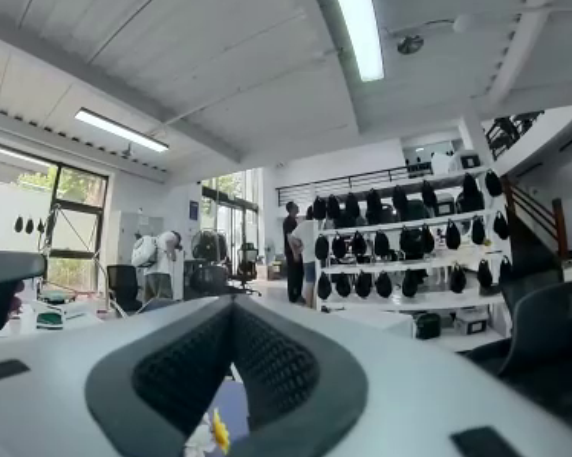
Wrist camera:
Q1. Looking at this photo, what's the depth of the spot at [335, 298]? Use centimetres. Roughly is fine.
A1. 259

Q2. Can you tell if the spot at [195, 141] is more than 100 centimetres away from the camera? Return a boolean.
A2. true

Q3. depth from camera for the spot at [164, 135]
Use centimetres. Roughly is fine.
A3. 285

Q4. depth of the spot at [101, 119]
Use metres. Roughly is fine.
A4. 1.72

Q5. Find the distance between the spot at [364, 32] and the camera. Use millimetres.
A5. 1170

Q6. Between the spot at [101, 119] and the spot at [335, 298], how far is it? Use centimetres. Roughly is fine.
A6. 317

